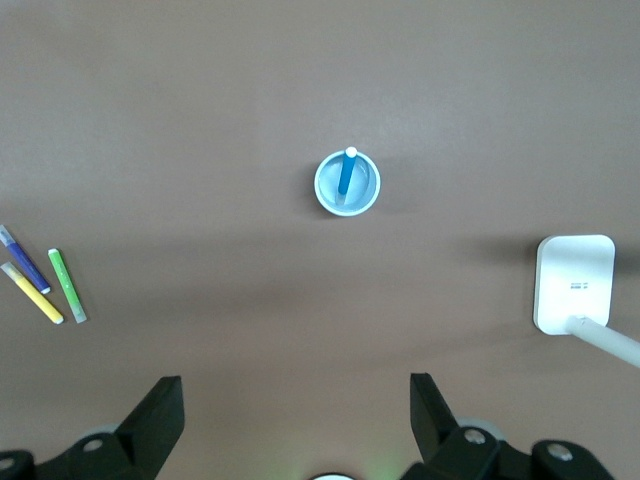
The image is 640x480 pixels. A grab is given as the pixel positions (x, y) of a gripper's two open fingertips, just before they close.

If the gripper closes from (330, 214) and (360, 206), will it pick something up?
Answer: No

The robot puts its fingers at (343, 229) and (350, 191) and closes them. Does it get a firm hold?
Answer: Yes

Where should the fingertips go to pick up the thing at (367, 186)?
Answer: [[349, 145], [377, 202]]

